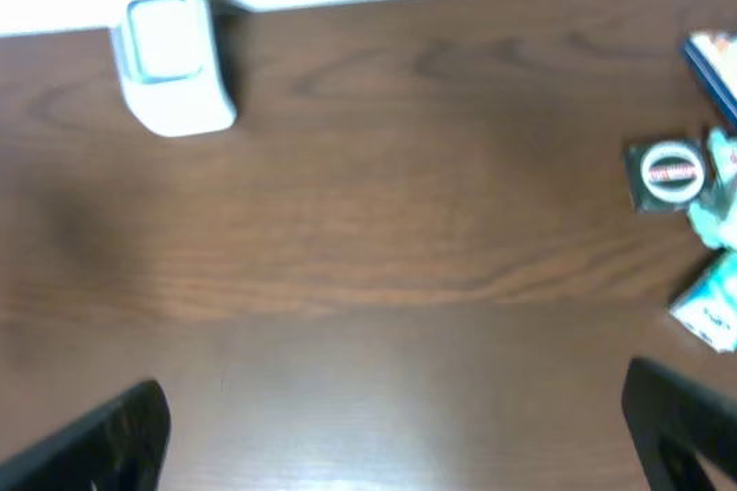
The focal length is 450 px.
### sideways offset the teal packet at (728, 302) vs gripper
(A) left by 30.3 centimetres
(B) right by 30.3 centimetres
(B) right by 30.3 centimetres

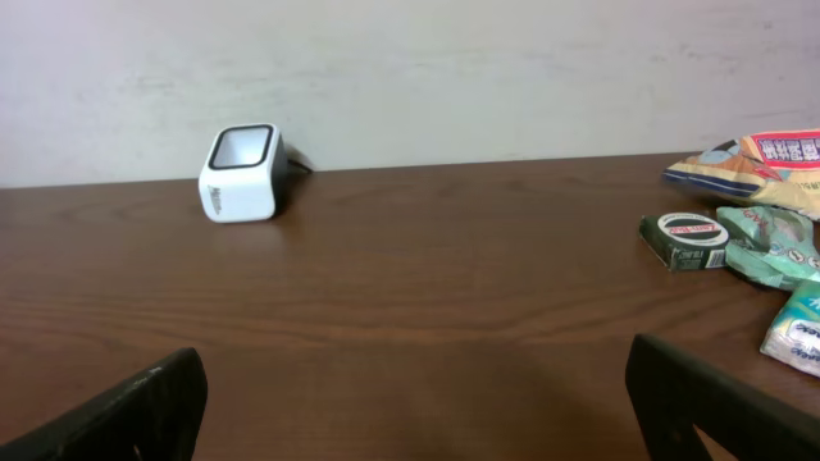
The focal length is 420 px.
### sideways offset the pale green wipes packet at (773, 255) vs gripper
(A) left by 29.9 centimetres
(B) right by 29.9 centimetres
(B) right by 29.9 centimetres

